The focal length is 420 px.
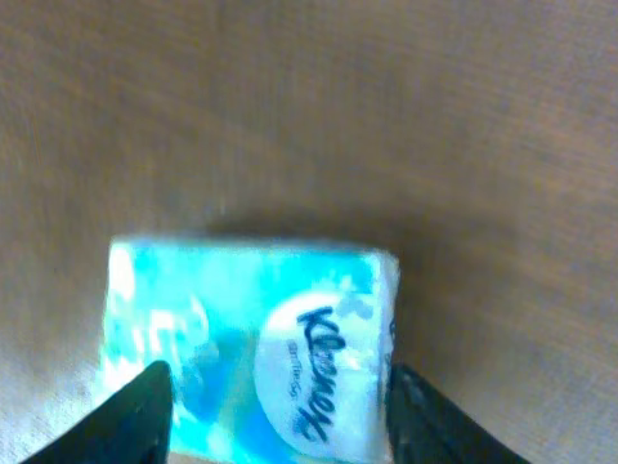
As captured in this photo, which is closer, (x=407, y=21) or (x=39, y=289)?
(x=407, y=21)

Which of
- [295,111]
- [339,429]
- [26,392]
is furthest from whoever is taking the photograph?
[26,392]

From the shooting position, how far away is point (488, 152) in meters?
0.114

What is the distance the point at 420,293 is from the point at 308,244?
3.4 cm

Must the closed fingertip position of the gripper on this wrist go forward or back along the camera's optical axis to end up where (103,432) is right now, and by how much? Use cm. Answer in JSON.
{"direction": "back", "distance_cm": 3.4}

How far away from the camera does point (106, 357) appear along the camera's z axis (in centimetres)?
10.7

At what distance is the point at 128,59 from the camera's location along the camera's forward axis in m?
0.148

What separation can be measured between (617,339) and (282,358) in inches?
3.13

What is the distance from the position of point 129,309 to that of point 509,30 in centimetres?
12.4

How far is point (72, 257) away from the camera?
0.150 m

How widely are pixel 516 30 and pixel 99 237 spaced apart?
0.146 m

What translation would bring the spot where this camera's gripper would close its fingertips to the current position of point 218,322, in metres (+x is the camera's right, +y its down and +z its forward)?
(-0.014, -0.013, 0.002)

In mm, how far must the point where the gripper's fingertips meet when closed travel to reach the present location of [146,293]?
40

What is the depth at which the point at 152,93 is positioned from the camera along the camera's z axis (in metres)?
0.144

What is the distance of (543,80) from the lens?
0.111m

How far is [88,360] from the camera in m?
0.146

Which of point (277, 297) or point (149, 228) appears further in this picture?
point (149, 228)

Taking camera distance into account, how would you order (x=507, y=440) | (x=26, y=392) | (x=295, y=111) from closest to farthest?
(x=507, y=440), (x=295, y=111), (x=26, y=392)

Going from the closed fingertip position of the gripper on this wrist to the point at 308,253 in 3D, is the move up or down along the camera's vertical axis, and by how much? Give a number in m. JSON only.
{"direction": "up", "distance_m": 0.030}

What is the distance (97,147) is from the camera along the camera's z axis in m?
0.150

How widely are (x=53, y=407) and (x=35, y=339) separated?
27 mm

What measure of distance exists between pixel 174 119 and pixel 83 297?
0.241 ft

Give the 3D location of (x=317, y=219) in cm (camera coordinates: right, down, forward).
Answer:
(0.2, -0.4, 12.6)

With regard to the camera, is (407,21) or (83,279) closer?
(407,21)

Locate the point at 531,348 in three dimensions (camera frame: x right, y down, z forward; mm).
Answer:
(55, 29, 109)

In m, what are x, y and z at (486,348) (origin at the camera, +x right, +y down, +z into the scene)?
(0.045, 0.030, 0.111)

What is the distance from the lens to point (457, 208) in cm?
11.5
